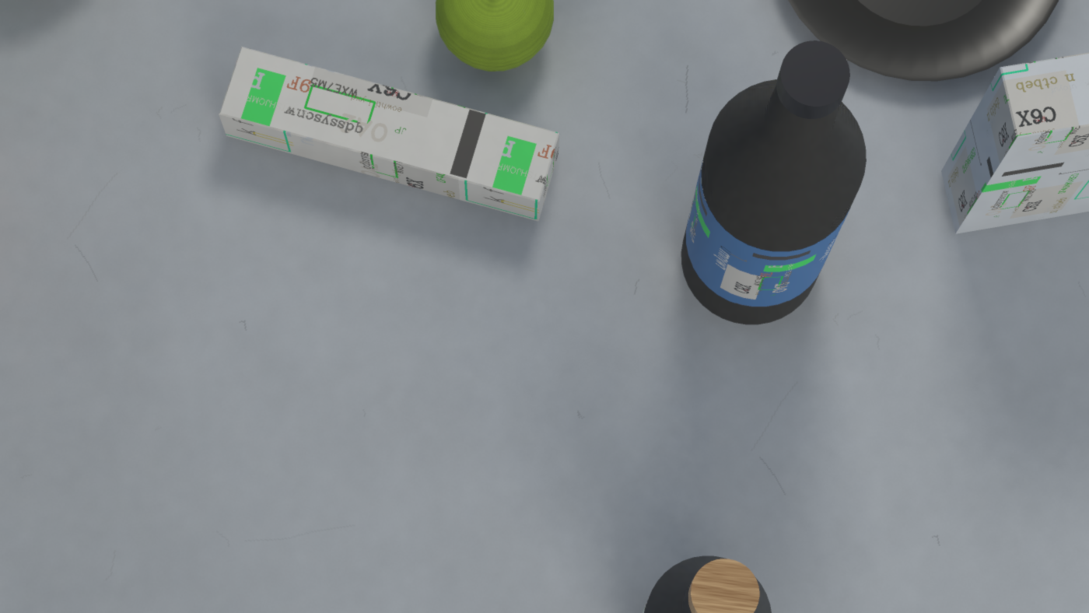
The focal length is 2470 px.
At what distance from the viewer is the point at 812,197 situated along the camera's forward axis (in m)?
1.146

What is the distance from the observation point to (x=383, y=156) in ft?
4.341

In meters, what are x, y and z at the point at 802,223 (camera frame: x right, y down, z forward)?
(0.121, -0.039, 1.159)

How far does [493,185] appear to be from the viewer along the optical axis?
132.0 centimetres

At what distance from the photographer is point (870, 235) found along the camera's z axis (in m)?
1.357

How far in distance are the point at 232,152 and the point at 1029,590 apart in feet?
1.618

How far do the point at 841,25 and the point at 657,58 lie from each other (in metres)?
0.104

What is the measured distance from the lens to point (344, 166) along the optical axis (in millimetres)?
1357

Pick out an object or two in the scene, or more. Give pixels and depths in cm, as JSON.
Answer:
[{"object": "box", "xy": [390, 133], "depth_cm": 132.6}]

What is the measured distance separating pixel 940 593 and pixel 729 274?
8.28 inches

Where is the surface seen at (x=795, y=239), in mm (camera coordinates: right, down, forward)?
(120, -32, 1179)

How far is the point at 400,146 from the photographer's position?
132.5 centimetres

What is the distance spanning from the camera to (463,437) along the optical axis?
1326 millimetres

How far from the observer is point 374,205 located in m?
1.357

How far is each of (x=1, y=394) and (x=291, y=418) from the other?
0.157 metres
